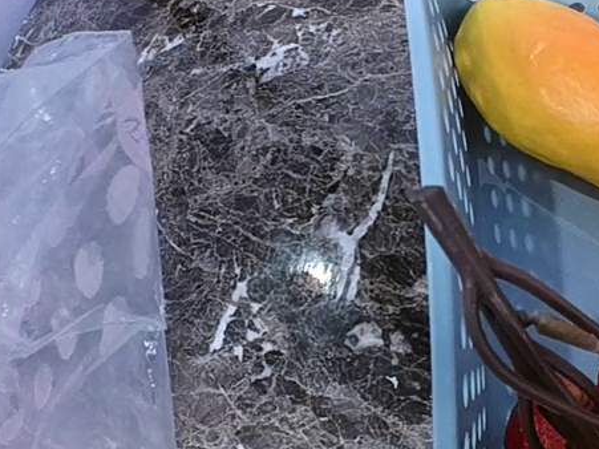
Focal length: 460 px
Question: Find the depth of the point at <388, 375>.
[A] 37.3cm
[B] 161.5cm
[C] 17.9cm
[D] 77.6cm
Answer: C

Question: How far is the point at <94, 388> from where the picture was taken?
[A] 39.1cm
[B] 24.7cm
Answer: B

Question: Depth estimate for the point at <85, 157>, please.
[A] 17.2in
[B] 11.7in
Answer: B

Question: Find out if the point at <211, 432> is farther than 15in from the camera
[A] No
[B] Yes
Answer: A

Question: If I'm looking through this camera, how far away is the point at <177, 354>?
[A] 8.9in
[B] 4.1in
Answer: A

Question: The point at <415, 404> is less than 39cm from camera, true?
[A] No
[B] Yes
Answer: B

